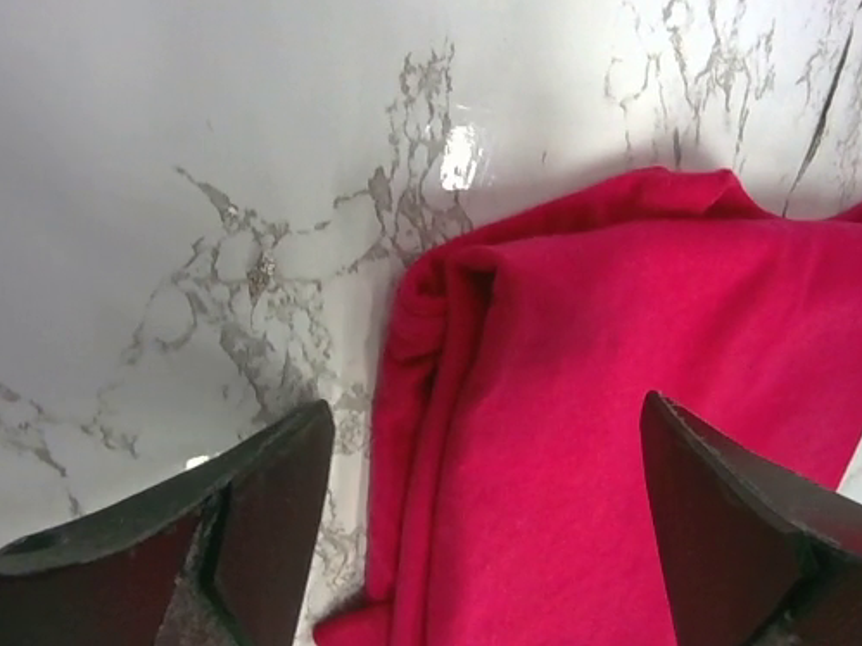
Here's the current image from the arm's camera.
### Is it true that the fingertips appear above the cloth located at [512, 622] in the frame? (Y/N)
Y.

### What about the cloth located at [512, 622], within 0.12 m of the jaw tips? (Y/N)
Y.

